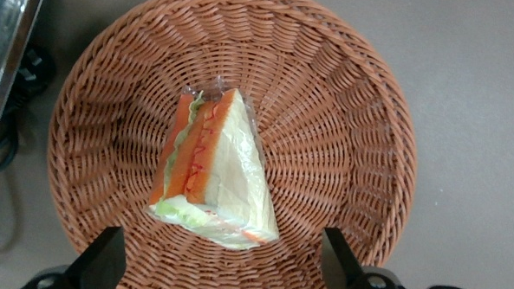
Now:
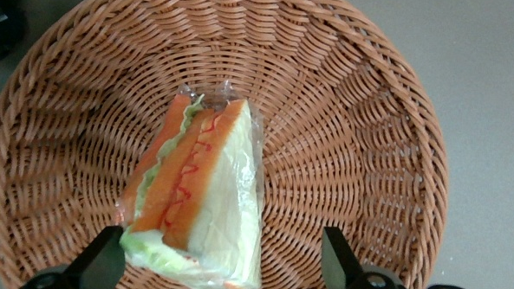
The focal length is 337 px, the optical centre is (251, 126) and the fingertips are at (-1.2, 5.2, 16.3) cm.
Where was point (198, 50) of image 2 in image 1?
[192, 55]
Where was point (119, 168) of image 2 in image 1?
[149, 161]
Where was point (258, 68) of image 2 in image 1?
[244, 60]
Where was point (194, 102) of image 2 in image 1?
[196, 98]
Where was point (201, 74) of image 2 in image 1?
[198, 74]
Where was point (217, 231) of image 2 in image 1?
[227, 191]
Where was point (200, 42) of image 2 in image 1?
[193, 48]
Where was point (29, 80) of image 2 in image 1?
[69, 105]
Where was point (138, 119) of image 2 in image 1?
[156, 120]
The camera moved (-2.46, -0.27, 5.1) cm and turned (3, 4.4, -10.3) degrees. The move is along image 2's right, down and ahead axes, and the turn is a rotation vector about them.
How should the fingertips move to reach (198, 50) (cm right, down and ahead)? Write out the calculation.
Match in image 1: (192, 55)
Lens distortion: small
Without the rotation = (192, 55) rotated by (-3, -4.4, 10.3) degrees = (178, 61)
Disparity in x = 178 - 198 = -20 px
Pixels from centre = 178 - 251 = -73 px
Depth = (focal length * move right - pixels from centre * move ahead) / disparity = (337 * (-2.46) - (-73) * 5.1) / (-20) = (-829.02 - (-372.3)) / (-20) = -456.72 / (-20) = 22.8 cm
Right of the camera = (x - centre x) * depth / focal length = (198 - 251) * 22.8 / 337 = -3.6 cm
Down from the camera = (y - centre y) * depth / focal length = (50 - 126) * 22.8 / 337 = -5.1 cm
From the fingertips = (right, down, depth) - fingertips = (-3.6, -5.1, 22.8) - (-1.2, 5.2, 16.3) = (-2.4, -10.3, 6.5) cm
Is that point where the fingertips would close? no
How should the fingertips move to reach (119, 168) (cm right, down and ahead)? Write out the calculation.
Match in image 1: (149, 161)
Lens distortion: small
Without the rotation = (149, 161) rotated by (-3, -4.4, 10.3) degrees = (113, 158)
Disparity in y = 158 - 168 = -10 px
Pixels from centre = 158 - 126 = 32 px
Depth = (focal length * move down - pixels from centre * move ahead) / disparity = (337 * (-0.27) - 32 * 5.1) / (-10) = (-90.99 - 163.2) / (-10) = -254.19 / (-10) = 25.4 cm
Right of the camera = (x - centre x) * depth / focal length = (119 - 251) * 25.4 / 337 = -9.9 cm
Down from the camera = (y - centre y) * depth / focal length = (168 - 126) * 25.4 / 337 = 3.2 cm
From the fingertips = (right, down, depth) - fingertips = (-9.9, 3.2, 25.4) - (-1.2, 5.2, 16.3) = (-8.7, -2.0, 9.1) cm
Is that point where the fingertips would close? no
